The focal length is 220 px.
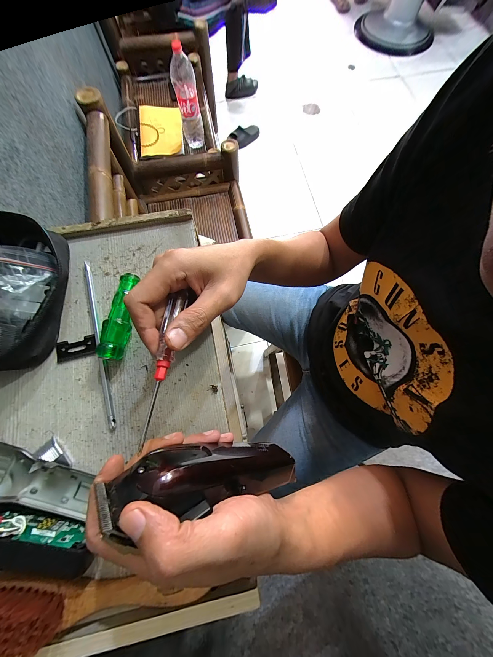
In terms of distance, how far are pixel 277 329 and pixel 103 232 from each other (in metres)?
0.427

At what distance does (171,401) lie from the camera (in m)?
0.233

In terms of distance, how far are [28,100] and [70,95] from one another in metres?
0.248

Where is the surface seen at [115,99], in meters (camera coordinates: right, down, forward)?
(-0.688, -1.203, 1.177)

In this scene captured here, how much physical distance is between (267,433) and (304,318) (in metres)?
0.314

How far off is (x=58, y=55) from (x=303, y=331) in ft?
3.838

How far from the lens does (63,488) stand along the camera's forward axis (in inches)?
8.06

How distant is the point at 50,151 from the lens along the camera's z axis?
560 millimetres

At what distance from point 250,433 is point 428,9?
291.4cm

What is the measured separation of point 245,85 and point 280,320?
6.383 ft

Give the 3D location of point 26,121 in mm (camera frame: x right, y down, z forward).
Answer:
(-490, -460, 498)

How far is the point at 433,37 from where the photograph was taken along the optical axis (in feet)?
5.179

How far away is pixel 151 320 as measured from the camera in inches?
7.03

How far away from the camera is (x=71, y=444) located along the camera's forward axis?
0.719 ft

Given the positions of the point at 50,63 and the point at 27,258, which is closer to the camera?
the point at 27,258

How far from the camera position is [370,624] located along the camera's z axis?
35.3 cm

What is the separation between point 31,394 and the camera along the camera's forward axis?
0.753ft

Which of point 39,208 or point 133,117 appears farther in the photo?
point 133,117

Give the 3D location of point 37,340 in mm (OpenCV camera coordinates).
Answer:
(-208, 12, 222)

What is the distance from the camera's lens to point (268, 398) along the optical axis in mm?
1108

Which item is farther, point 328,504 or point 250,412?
point 250,412

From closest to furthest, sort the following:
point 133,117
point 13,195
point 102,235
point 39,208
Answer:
point 102,235 < point 13,195 < point 39,208 < point 133,117

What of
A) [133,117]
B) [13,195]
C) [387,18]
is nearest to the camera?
[13,195]
